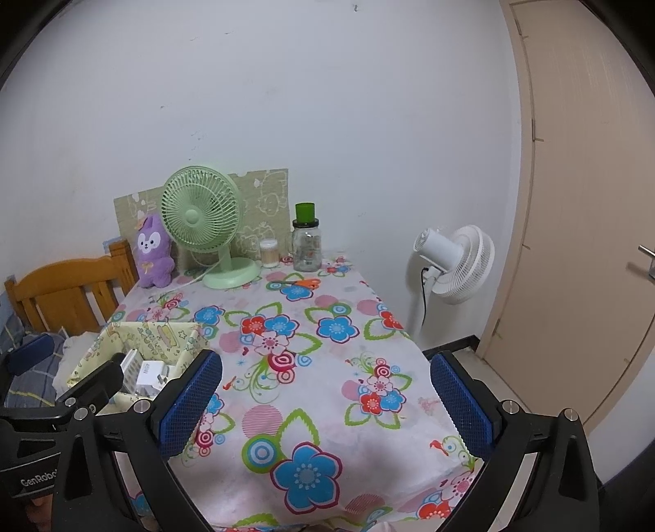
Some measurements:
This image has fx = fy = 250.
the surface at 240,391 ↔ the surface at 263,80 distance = 78.1 cm.
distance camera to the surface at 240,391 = 34.0 cm.
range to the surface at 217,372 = 10.4 cm.
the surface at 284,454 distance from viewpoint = 25.3 cm.
